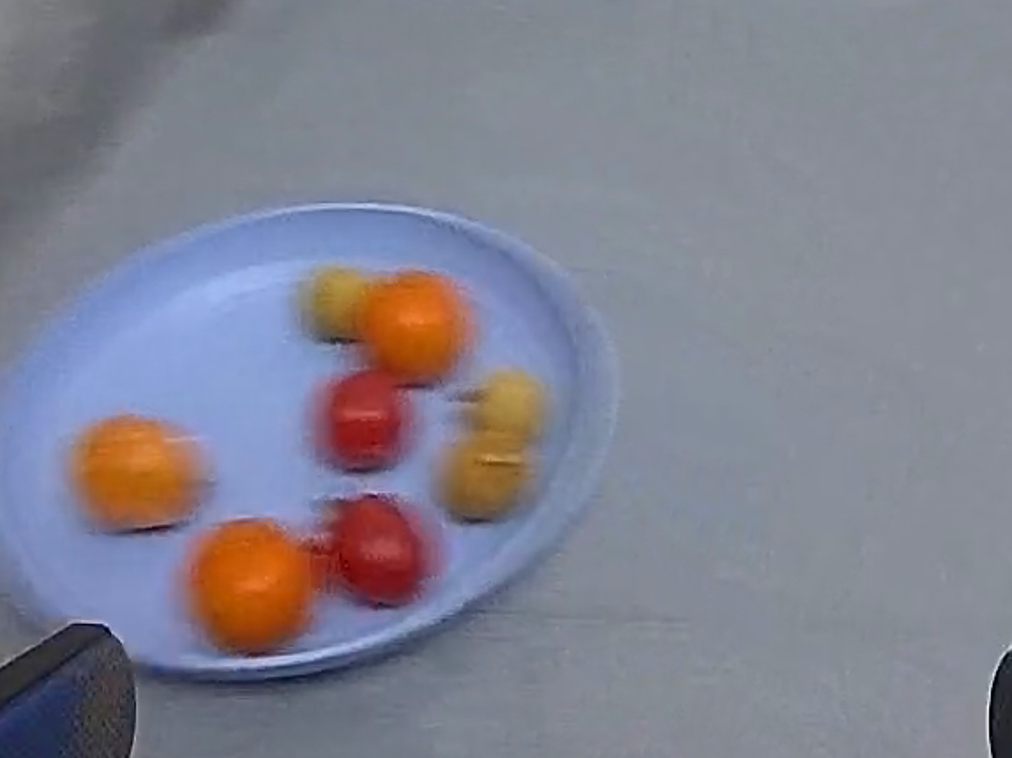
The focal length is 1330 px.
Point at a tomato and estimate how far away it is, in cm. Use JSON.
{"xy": [384, 562], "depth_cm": 35.4}
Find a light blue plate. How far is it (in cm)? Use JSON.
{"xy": [188, 338], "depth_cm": 44.8}
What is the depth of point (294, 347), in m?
0.445
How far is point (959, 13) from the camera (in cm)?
57.6
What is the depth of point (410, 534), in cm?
35.8
